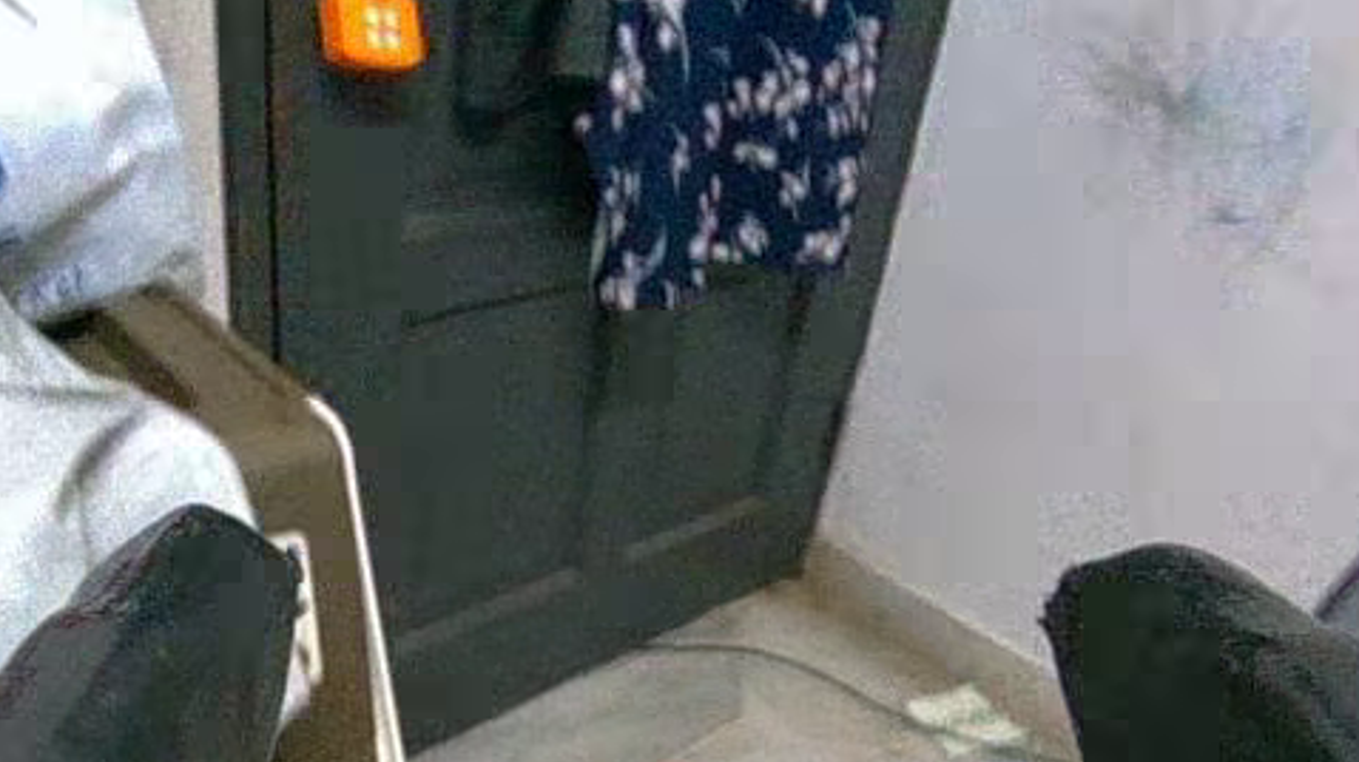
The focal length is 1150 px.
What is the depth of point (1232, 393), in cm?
105.8
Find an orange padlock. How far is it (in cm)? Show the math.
Pixel: (371, 24)
Edge pixels: (319, 5), (416, 5)
Span in pixels = 416 - 319 = 97 px
Real span ~ 6.4 cm
Depth = focal length * real span / span in pixels = 1150 * 6.4 / 97 = 75.9 cm
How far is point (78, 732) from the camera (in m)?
0.07
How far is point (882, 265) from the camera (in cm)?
129.1
